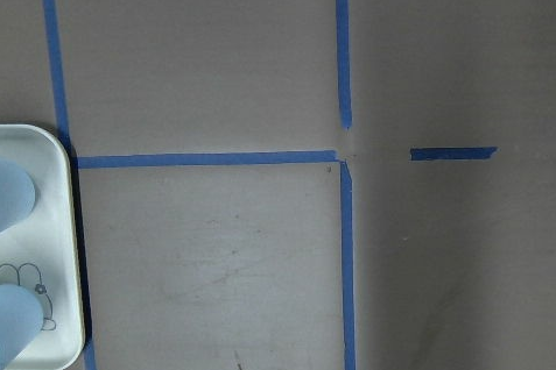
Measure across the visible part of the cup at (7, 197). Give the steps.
Actual size: about 5.7 cm
Endpoints: (7, 161), (7, 227)
Apparent size = 227 - 161 = 66 px
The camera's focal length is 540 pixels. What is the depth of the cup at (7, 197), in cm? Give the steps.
Depth = focal length * actual size / apparent size = 540 * 5.7 / 66 = 46.6 cm
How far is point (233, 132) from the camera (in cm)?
46.3
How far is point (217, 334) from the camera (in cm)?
49.7
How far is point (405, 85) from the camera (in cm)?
45.6
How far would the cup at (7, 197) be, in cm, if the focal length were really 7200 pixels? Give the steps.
Depth = focal length * actual size / apparent size = 7200 * 5.7 / 66 = 621.8 cm
